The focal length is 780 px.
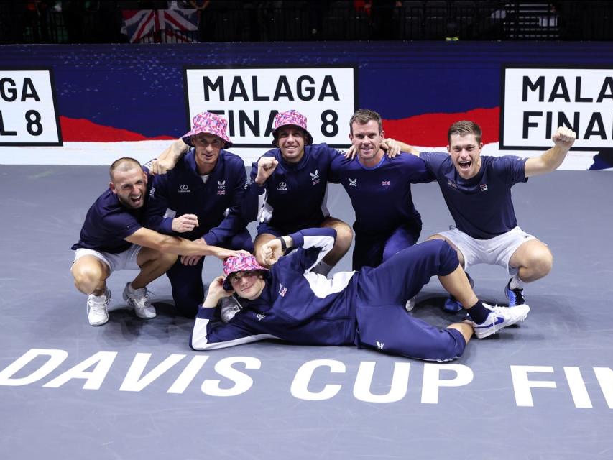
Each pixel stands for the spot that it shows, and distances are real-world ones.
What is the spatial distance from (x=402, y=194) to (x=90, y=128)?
649cm

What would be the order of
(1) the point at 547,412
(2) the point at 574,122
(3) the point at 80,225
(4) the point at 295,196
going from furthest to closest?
(2) the point at 574,122 → (3) the point at 80,225 → (4) the point at 295,196 → (1) the point at 547,412

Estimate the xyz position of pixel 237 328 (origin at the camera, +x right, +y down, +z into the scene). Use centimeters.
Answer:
(-48, 68, 540)

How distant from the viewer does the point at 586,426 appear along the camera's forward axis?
425cm

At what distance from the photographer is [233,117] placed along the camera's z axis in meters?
10.7

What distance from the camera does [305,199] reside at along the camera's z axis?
6243 mm

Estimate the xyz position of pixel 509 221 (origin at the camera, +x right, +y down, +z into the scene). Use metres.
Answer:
(1.54, -0.06, 5.91)

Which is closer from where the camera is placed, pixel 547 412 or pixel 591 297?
pixel 547 412

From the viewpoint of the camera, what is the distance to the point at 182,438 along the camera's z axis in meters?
4.29

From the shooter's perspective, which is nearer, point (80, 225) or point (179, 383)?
point (179, 383)

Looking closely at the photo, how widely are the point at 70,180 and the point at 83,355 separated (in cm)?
541

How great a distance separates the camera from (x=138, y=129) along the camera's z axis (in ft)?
36.5

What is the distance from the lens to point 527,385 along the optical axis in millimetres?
4737

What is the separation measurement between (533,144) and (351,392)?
6.35m

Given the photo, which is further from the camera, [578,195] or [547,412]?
[578,195]

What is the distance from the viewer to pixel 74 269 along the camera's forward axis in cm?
583

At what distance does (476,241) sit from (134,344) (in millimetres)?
2643

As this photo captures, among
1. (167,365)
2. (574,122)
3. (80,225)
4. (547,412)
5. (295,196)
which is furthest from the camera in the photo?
(574,122)

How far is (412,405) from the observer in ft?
14.9

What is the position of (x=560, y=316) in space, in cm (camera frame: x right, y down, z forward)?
(188, 64, 576)

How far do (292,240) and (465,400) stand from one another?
65.3 inches

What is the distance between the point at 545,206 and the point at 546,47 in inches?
95.0

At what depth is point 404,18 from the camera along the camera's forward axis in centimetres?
1048
